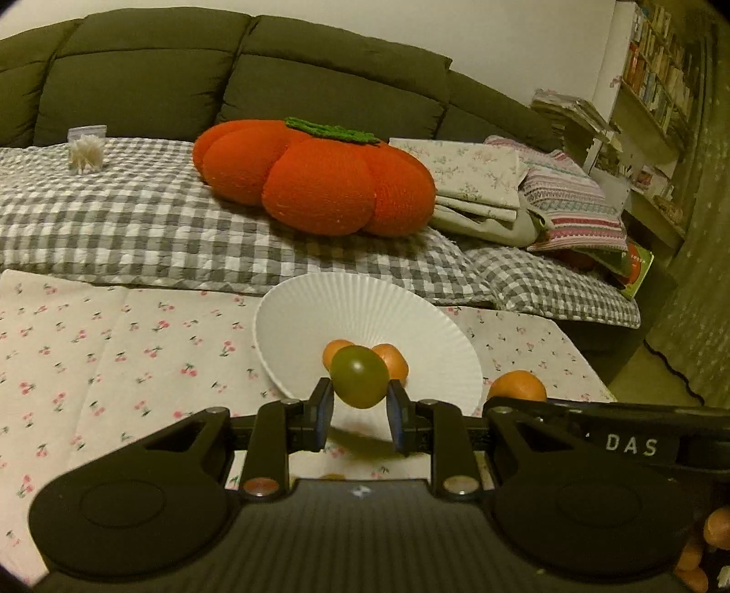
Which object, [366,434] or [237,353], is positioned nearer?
[366,434]

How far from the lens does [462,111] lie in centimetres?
87.0

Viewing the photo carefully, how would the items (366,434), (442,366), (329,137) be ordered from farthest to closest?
(329,137) → (442,366) → (366,434)

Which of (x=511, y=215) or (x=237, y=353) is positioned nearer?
(x=237, y=353)

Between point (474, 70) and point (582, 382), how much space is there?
1.141 meters

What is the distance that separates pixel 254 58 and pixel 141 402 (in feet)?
2.836

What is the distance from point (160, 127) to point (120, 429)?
0.761m

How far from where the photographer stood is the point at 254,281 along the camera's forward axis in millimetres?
357

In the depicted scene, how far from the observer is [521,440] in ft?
0.244

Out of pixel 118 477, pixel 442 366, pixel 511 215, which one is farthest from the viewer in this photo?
pixel 511 215

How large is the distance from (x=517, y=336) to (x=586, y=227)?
38.4 cm

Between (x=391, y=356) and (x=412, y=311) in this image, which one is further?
(x=412, y=311)

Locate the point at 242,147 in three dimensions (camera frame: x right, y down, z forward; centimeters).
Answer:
(-13.8, -18.6, 35.0)

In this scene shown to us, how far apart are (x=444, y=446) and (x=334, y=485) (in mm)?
31

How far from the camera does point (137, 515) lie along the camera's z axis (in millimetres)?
43

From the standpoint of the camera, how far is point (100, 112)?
56.1 centimetres

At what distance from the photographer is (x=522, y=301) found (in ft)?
1.630

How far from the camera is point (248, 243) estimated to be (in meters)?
0.365

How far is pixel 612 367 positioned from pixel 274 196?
1.069 m

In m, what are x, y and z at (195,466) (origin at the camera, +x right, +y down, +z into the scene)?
(-0.036, 0.035, 0.062)

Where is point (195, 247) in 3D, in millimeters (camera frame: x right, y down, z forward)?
(-180, -66, 338)

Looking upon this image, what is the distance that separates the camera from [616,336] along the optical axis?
74.3cm

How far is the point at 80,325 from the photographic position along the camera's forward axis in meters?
0.247
